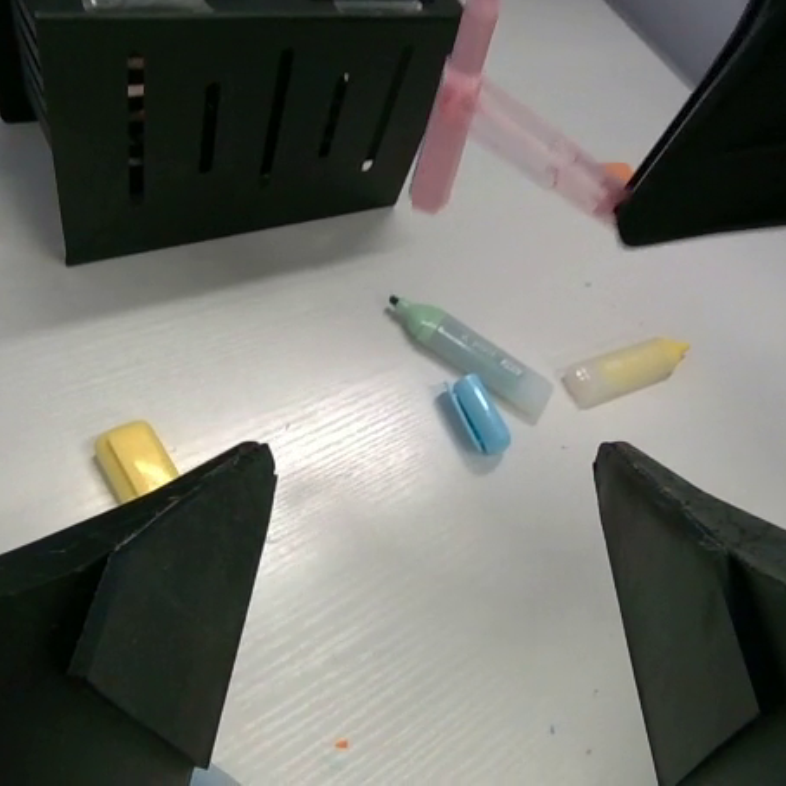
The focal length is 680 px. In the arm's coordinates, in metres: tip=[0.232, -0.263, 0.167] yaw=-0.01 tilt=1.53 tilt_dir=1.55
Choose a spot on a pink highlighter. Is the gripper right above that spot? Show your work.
Pink highlighter: at (475, 109)
Going straight down, the gripper lands at: (303, 645)
Offset right in the image ≈ 0.004 m
Offset up in the image ≈ 0.106 m
Image right, in the arm's axes = (cos(yaw), sin(yaw)) = (cos(-0.01), sin(-0.01)) = (1.000, -0.010)
Image up, in the arm's axes = (-sin(yaw), cos(yaw)) = (0.010, 1.000)
Move = offset right × image right + offset up × image up = 0.004 × (1.000, -0.010) + 0.106 × (0.010, 1.000) = (0.005, 0.106) m
Goal = tip + move = (0.232, -0.263) + (0.005, 0.106) = (0.237, -0.157) m
Length of the move = √(0.005² + 0.106²) = 0.106 m
Lined up (within 0.02 m)? 0.106 ≥ 0.02, so no
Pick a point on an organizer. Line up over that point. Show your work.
Organizer: at (213, 94)
Going straight down, the gripper lands at: (303, 645)
Offset right in the image ≈ -0.082 m
Offset up in the image ≈ 0.189 m
Image right, in the arm's axes = (cos(yaw), sin(yaw)) = (cos(-0.01), sin(-0.01)) = (1.000, -0.010)
Image up, in the arm's axes = (-sin(yaw), cos(yaw)) = (0.010, 1.000)
Move = offset right × image right + offset up × image up = -0.082 × (1.000, -0.010) + 0.189 × (0.010, 1.000) = (-0.080, 0.190) m
Goal = tip + move = (0.232, -0.263) + (-0.080, 0.190) = (0.152, -0.073) m
Length of the move = √((-0.080)² + 0.190²) = 0.206 m
Lined up before moving (within 0.02 m)? 0.206 ≥ 0.02, so no
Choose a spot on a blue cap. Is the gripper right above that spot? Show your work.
Blue cap: at (478, 414)
Going straight down, the gripper lands at: (303, 645)
Offset right in the image ≈ 0.069 m
Offset up in the image ≈ 0.115 m
Image right, in the arm's axes = (cos(yaw), sin(yaw)) = (cos(-0.01), sin(-0.01)) = (1.000, -0.010)
Image up, in the arm's axes = (-sin(yaw), cos(yaw)) = (0.010, 1.000)
Move = offset right × image right + offset up × image up = 0.069 × (1.000, -0.010) + 0.115 × (0.010, 1.000) = (0.070, 0.114) m
Goal = tip + move = (0.232, -0.263) + (0.070, 0.114) = (0.302, -0.149) m
Length of the move = √(0.070² + 0.114²) = 0.134 m
Lined up (within 0.02 m)? 0.134 ≥ 0.02, so no
